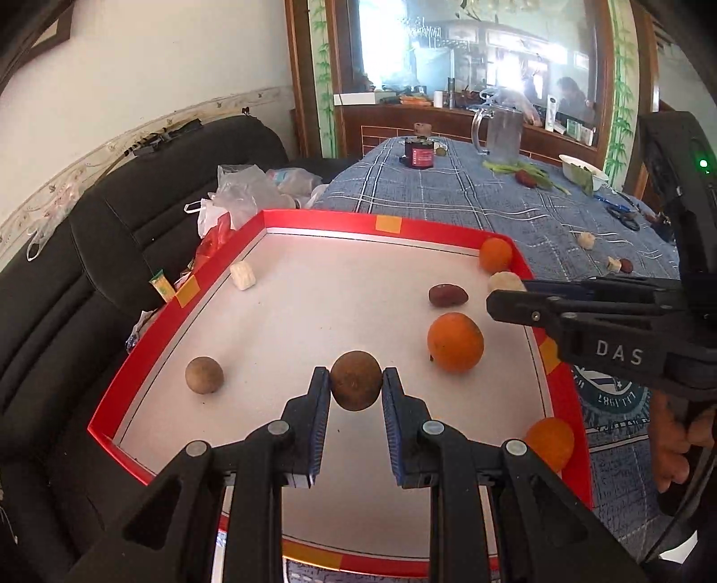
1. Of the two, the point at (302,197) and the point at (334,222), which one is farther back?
The point at (302,197)
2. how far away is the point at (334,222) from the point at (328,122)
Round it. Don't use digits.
One hundred thirty-eight centimetres
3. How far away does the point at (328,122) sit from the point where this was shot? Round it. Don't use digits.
One hundred twenty-eight centimetres
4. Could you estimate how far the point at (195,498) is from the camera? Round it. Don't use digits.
Four centimetres
